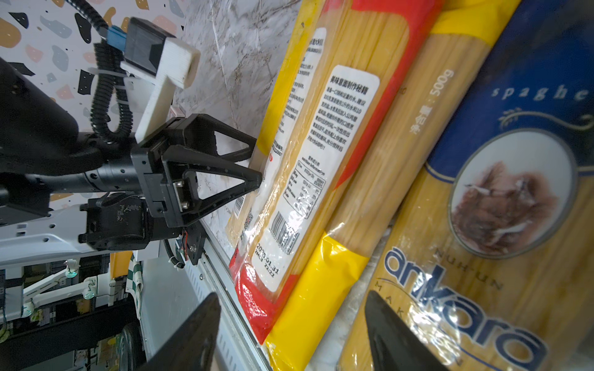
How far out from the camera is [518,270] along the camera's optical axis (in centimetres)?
8.9

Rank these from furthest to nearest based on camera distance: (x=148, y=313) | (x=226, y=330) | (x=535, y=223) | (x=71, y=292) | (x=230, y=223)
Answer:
(x=71, y=292) → (x=148, y=313) → (x=226, y=330) → (x=230, y=223) → (x=535, y=223)

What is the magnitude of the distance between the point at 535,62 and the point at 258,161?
19.4 cm

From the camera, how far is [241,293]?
19.3 cm

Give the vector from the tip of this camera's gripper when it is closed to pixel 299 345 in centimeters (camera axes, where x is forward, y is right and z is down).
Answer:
(7.4, 0.6, 7.2)

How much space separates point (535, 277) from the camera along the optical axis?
8.6 cm

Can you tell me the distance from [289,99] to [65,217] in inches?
14.87

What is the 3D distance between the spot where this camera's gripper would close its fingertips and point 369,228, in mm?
70

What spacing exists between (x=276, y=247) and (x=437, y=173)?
0.389ft

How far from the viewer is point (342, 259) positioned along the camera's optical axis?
0.15m

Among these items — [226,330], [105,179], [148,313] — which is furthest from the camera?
[148,313]

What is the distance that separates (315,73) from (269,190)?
9.1cm

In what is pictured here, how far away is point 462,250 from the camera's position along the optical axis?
10.3 cm

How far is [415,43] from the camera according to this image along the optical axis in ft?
0.37

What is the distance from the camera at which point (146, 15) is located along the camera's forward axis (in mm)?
520

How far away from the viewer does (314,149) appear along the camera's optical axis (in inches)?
5.67

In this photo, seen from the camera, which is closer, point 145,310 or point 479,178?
point 479,178

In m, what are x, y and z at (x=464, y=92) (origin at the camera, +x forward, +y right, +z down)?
(0.104, 0.086, -0.043)

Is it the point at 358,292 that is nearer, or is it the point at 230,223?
the point at 358,292

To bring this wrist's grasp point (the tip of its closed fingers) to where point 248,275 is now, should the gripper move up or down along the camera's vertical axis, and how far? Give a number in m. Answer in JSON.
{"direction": "down", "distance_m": 0.027}

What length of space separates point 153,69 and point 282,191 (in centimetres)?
13.4

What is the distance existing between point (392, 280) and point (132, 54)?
0.23 metres

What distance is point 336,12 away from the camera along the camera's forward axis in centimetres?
13.4

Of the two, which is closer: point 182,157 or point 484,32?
point 484,32

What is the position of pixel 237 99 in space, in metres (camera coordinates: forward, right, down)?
(0.319, -0.084, -0.120)

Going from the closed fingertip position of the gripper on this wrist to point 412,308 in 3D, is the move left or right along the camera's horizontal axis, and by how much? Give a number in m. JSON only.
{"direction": "right", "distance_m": 0.068}

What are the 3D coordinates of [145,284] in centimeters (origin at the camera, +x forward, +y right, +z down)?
(68.5, -48.3, 31.2)
